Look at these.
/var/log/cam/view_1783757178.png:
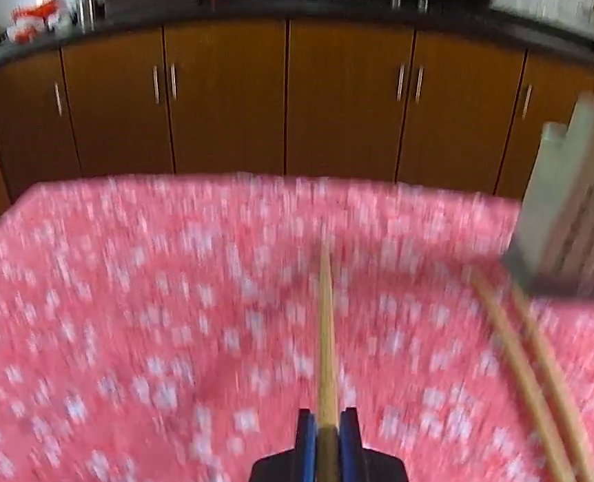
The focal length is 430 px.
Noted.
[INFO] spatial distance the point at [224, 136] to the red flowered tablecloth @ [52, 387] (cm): 127
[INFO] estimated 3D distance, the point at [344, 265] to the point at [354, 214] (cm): 7
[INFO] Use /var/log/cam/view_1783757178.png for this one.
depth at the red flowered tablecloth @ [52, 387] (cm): 20
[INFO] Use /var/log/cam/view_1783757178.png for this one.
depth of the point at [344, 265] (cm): 29
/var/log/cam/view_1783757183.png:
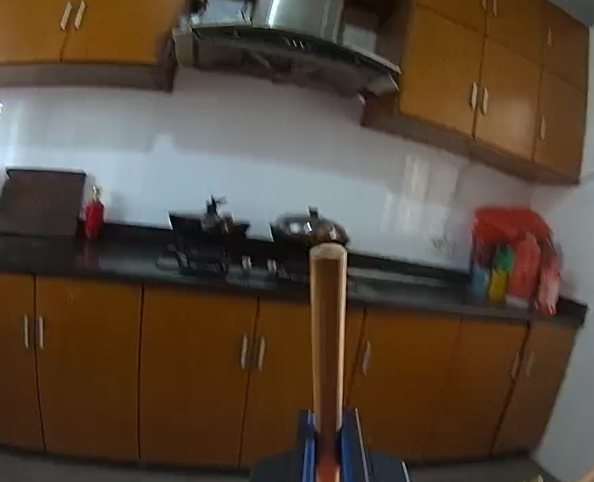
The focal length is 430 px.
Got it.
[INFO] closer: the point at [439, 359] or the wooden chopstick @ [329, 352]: wooden chopstick @ [329, 352]
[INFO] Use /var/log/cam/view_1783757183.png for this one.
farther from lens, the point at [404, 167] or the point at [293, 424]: point at [404, 167]
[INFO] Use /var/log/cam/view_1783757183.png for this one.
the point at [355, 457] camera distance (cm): 9
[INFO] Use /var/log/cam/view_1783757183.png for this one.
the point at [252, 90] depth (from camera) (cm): 189
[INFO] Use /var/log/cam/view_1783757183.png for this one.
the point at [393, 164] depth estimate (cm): 206
